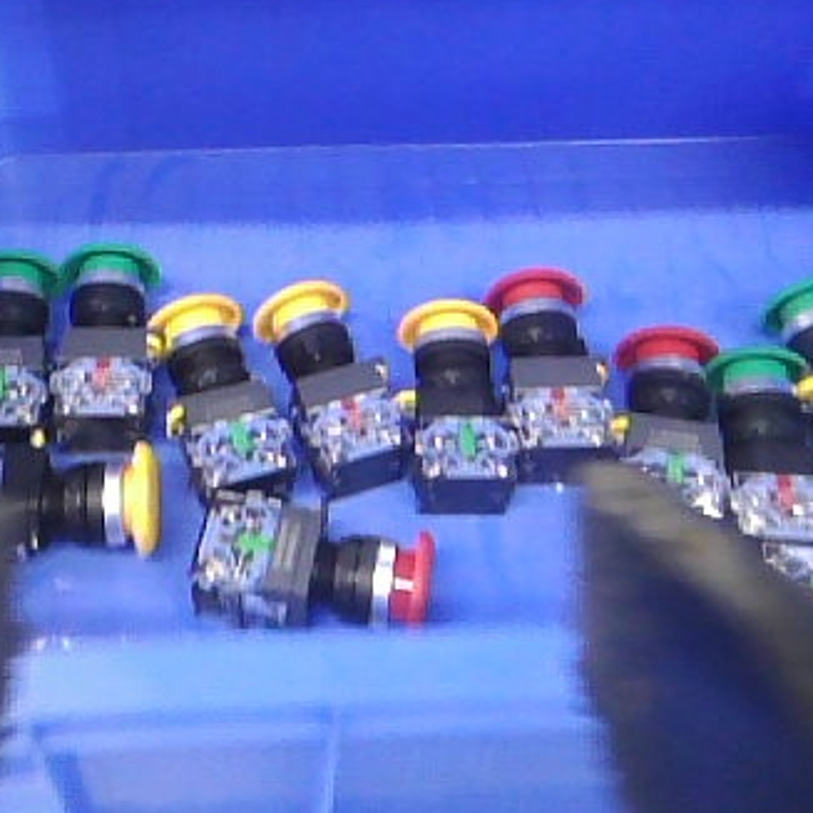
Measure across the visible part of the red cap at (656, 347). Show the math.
Real size: about 3.6 cm
Edges: (614, 351), (715, 342)
Size in pixels = sqrt((715 - 614)^2 + (351 - 342)^2) = 101 px
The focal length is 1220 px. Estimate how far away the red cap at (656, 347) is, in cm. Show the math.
Depth = focal length * real size / size in pixels = 1220 * 3.6 / 101 = 43.5 cm
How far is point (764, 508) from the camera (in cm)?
41.3
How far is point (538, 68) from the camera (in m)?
0.52
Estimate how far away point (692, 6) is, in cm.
50.0
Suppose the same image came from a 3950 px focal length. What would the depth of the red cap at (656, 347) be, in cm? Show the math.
Depth = focal length * real size / size in pixels = 3950 * 3.6 / 101 = 140.8 cm
